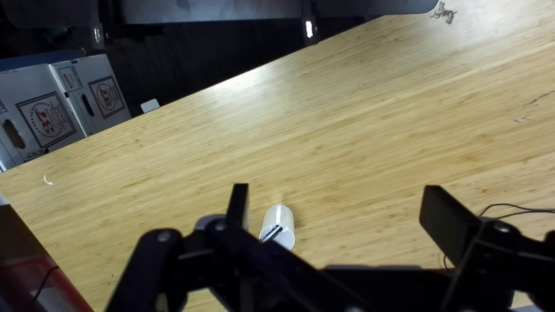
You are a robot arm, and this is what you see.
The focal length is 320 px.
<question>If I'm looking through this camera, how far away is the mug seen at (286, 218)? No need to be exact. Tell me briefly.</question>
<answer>Close to 0.67 m.</answer>
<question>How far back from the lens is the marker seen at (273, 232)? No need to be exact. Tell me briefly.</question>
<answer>Somewhere near 0.65 m.</answer>
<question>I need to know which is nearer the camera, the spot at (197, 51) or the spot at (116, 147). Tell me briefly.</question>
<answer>The spot at (116, 147) is the nearer one.</answer>
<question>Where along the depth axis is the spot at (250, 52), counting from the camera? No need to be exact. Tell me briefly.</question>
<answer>Its depth is about 1.37 m.</answer>
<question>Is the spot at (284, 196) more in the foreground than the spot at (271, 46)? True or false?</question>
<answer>true</answer>
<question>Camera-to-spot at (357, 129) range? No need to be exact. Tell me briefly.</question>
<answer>Roughly 0.64 m from the viewpoint.</answer>
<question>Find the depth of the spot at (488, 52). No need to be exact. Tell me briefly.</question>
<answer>Approximately 0.57 m.</answer>
